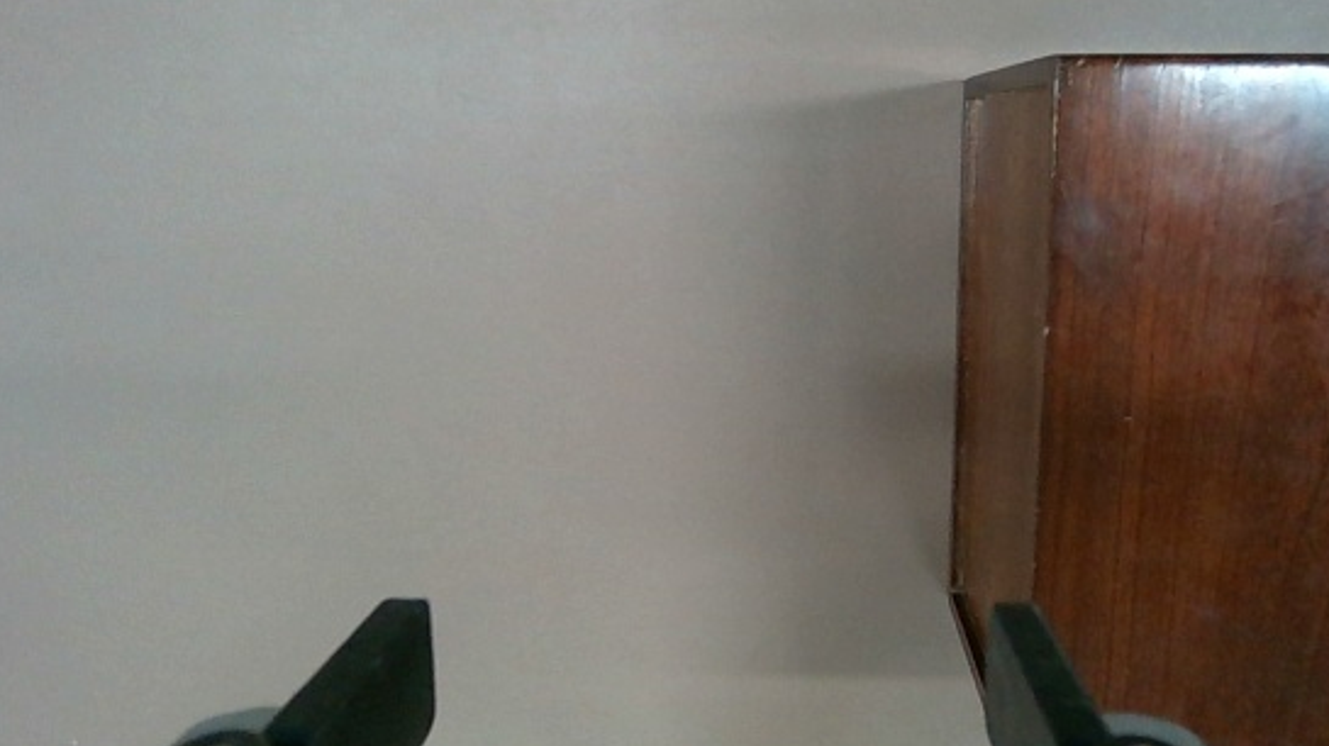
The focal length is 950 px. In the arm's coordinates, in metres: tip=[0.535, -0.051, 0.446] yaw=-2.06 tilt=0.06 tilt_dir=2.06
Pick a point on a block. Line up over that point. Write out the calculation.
Block: pixel (1252, 383)
Where the gripper would land: (775, 296)
Gap right in the image ≈ 0.207 m
Gap up in the image ≈ -0.011 m
Image right, in the arm's axes = (cos(yaw), sin(yaw)) = (cos(-2.06), sin(-2.06)) = (-0.470, -0.883)
Image up, in the arm's axes = (-sin(yaw), cos(yaw)) = (0.883, -0.470)
Move = gap right × image right + gap up × image up = 0.207 × (-0.470, -0.883) + (-0.011) × (0.883, -0.470) = (-0.107, -0.178) m
Goal = tip + move = (0.535, -0.051) + (-0.107, -0.178) = (0.428, -0.229) m
Distance to move = √((-0.107)² + (-0.178)²) = 0.208 m
Lined up before the move (within 0.02 m)? 0.208 ≥ 0.02, so no
